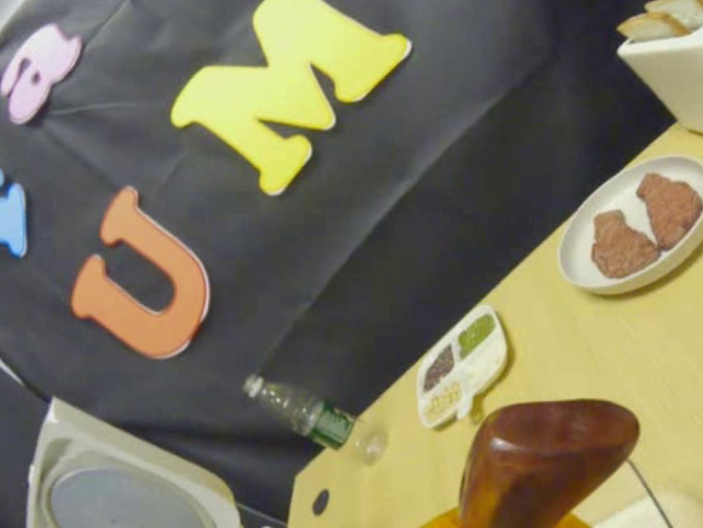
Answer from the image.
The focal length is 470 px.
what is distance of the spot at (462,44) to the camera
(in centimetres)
61.9 cm.
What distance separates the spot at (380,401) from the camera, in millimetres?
728 mm.
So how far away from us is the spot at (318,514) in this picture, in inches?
25.7 in.
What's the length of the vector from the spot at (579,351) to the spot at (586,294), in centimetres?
8.6 cm.
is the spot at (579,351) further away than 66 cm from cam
No.
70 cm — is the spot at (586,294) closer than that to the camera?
Yes.
